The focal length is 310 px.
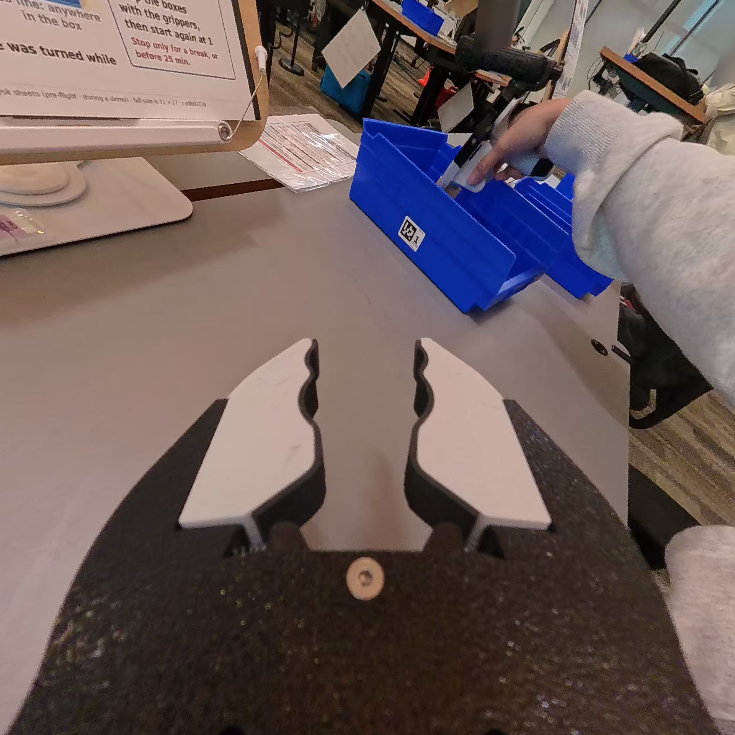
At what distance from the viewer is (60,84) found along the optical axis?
17.6 centimetres

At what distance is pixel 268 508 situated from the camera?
0.063 metres

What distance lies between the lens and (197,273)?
291mm

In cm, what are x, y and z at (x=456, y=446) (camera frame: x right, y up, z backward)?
(2.2, -2.0, -7.7)

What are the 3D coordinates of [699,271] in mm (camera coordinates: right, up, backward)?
(286, 82, -266)

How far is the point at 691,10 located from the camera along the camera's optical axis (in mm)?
3961

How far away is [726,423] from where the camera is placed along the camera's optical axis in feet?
7.688

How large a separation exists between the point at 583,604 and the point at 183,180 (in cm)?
47.1

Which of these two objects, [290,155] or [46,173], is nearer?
[46,173]

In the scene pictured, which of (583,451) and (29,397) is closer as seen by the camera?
(29,397)

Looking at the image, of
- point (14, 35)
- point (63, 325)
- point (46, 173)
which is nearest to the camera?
point (14, 35)

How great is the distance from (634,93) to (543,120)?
260.8cm

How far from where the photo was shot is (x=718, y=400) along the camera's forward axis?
252.7 cm

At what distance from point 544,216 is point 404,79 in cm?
602.4

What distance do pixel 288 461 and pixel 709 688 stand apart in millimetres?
318

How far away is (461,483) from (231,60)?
1.151ft

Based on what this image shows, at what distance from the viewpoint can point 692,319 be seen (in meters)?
0.281

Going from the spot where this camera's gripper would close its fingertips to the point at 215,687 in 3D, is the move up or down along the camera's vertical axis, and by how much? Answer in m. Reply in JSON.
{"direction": "down", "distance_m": 0.051}

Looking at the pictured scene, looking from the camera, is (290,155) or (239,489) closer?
(239,489)

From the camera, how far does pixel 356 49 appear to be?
256.1 centimetres

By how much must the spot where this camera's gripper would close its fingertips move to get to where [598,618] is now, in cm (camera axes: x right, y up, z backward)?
(3.6, -5.0, 9.5)

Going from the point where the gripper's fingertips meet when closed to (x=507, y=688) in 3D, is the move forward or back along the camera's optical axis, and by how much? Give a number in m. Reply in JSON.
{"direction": "back", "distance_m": 0.104}

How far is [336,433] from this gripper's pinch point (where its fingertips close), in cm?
13.1

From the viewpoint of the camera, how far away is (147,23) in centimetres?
20.0

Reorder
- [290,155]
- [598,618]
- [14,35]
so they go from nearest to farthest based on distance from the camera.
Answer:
[598,618], [14,35], [290,155]

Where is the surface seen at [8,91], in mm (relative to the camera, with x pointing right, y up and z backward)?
(-189, 146, -162)

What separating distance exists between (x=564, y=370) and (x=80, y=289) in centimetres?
55.1
